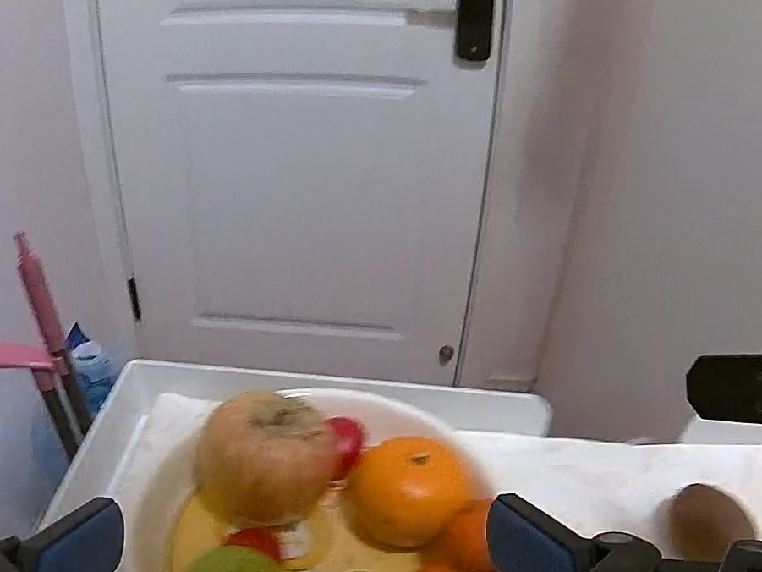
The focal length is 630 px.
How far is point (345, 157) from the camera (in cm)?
118.4
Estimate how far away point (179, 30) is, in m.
1.059
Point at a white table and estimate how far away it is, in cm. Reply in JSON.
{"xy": [517, 407], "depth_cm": 38.3}
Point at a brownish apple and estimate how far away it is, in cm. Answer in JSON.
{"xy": [263, 457], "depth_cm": 30.1}
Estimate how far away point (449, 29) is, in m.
1.000
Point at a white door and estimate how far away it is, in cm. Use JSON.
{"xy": [298, 72], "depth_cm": 109.1}
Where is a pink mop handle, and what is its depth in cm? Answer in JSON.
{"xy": [39, 301], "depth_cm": 49.7}
